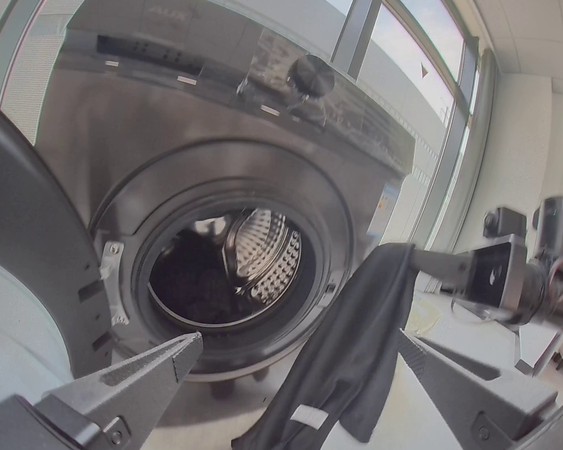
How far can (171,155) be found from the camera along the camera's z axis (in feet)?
0.680

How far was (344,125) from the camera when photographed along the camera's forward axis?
0.896 feet

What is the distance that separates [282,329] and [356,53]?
1145 mm

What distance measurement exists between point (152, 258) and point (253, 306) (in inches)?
11.40

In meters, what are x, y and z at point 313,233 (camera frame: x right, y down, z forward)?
(0.053, 0.013, 0.337)

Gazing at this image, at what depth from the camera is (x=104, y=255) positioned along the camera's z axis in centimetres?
20.4

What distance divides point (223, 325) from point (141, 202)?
0.321 m

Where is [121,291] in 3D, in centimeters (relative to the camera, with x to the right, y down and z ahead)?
(-21.4, 8.6, 22.8)

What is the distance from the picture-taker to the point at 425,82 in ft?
3.903

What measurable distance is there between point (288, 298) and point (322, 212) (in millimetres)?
214

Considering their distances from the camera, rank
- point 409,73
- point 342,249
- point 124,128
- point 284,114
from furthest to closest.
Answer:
point 409,73, point 342,249, point 284,114, point 124,128

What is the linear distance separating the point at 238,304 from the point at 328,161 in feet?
1.183

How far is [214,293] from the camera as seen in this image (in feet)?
1.425

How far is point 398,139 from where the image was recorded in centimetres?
34.6

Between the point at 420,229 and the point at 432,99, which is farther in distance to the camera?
the point at 420,229

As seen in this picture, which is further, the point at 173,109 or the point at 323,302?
the point at 323,302

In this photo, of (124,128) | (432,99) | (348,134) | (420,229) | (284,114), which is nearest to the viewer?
(124,128)

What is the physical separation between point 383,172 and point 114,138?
1.321 feet

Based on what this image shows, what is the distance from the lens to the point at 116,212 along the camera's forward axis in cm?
20.0

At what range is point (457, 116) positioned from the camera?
56.84 inches

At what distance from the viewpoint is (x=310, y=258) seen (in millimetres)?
371

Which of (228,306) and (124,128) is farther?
(228,306)

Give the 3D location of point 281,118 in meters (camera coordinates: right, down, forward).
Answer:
(-0.001, -0.132, 0.238)
